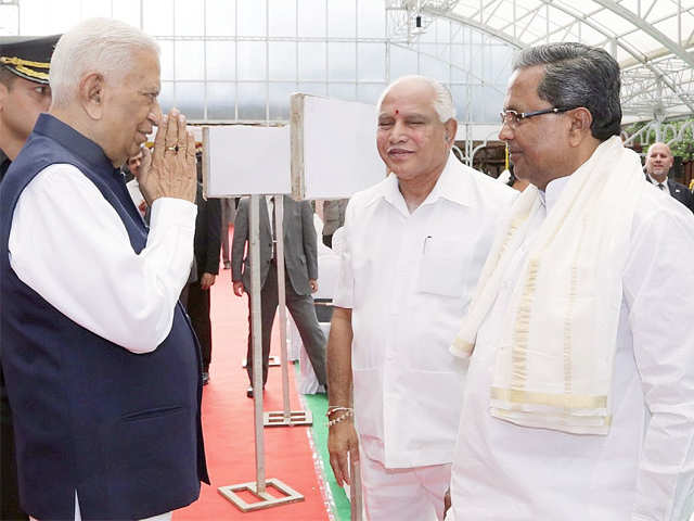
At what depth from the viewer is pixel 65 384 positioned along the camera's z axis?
1.36 metres

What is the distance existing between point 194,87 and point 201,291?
15372 mm

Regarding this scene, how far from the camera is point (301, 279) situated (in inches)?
206

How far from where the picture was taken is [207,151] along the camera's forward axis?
3.46 metres

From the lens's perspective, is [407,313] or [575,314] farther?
[407,313]

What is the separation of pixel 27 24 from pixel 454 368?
18702 millimetres

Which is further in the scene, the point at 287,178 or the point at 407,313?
the point at 287,178

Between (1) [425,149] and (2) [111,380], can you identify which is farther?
(1) [425,149]

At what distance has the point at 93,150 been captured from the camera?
1457mm

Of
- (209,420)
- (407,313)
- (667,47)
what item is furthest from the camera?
(667,47)

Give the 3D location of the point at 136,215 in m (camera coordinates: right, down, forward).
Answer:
(-0.45, -0.10, 1.56)

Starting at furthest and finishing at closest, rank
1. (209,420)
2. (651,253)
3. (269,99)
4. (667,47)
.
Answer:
(269,99), (667,47), (209,420), (651,253)

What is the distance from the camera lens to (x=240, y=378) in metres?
5.96

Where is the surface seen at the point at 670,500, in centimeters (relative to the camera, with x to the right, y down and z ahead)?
(57, 42, 130)

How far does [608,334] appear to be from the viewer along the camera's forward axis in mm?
1334

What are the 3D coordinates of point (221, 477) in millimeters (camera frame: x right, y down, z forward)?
(-668, 1154, 3938)

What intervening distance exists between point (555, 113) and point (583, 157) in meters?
0.11

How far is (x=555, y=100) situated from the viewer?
151cm

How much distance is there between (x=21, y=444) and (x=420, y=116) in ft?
4.36

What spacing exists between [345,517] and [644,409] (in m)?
2.24

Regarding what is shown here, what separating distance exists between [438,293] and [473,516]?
0.65 metres

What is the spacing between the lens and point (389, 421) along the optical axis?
202 cm

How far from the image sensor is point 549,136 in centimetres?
153
